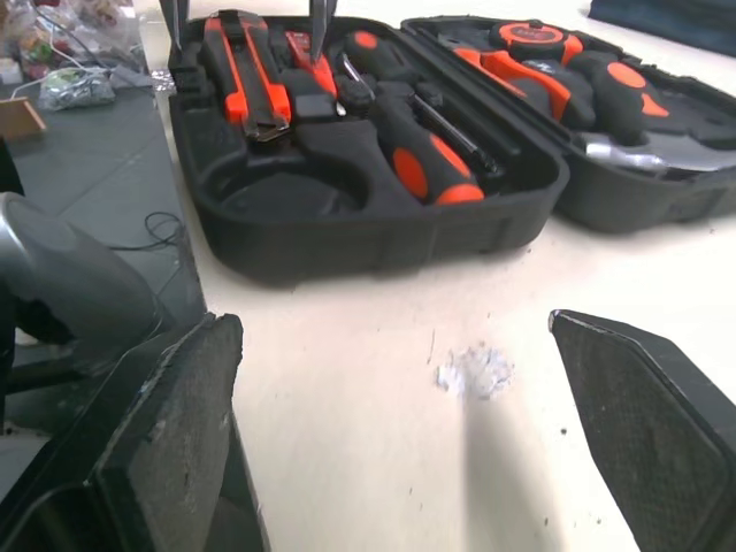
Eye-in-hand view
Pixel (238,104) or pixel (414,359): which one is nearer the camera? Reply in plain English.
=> Between pixel (238,104) and pixel (414,359), the one closer to the camera is pixel (414,359).
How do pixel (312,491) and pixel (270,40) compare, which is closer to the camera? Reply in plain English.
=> Of pixel (270,40) and pixel (312,491), the one nearer the lens is pixel (312,491).
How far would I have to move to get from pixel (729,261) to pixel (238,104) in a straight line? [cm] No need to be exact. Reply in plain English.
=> The straight-line distance between pixel (729,261) and pixel (238,104) is 21 centimetres.
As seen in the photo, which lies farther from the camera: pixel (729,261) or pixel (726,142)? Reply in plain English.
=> Of the two, pixel (729,261) and pixel (726,142), the farther is pixel (726,142).
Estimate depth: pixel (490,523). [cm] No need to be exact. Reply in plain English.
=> The picture puts pixel (490,523) at a depth of 9 centimetres.
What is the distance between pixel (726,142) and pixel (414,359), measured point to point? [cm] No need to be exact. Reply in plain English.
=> A straight line from pixel (726,142) to pixel (414,359) would be 21 centimetres long.
